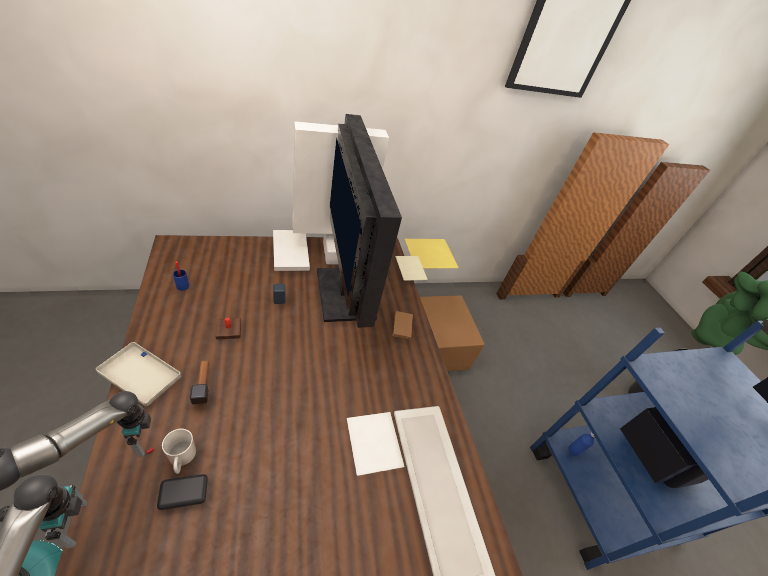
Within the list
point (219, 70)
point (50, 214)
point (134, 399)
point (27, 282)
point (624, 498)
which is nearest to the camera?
point (134, 399)

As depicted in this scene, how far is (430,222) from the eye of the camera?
112.40 inches

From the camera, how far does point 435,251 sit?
2.369 metres

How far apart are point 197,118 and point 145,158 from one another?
38.1cm

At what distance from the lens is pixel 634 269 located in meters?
3.835

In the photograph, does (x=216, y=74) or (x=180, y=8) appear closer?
(x=180, y=8)

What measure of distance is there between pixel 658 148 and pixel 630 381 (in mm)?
1676

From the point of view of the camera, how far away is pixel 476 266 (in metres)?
3.311

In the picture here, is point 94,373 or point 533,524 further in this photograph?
point 94,373

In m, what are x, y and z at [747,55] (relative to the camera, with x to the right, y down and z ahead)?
(2.263, -1.447, 2.424)

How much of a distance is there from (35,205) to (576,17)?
10.138 ft

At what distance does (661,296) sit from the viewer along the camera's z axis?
3.820m

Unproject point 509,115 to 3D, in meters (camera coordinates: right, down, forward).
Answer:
(0.766, -1.053, 2.377)

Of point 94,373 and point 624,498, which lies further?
point 94,373

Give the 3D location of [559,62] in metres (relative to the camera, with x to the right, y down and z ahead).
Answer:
(0.978, -1.257, 2.169)

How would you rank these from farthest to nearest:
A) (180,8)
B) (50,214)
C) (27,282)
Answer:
1. (27,282)
2. (50,214)
3. (180,8)

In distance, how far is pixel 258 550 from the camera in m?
1.183

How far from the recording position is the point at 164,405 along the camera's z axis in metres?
1.439

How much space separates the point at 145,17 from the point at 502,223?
2454mm

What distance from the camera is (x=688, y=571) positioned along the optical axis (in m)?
2.080

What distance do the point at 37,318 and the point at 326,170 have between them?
2.121 m

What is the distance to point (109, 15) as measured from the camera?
65.31 inches

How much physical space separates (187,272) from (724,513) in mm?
2401
